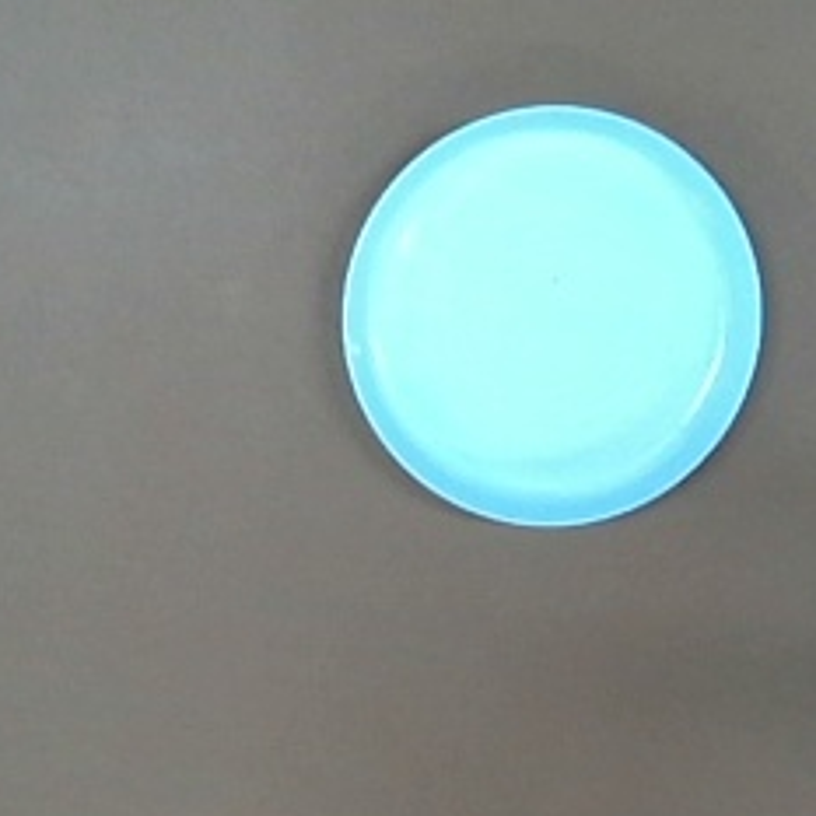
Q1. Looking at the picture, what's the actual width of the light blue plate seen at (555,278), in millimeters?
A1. 186 mm.

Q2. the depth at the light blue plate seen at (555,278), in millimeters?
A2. 614 mm.

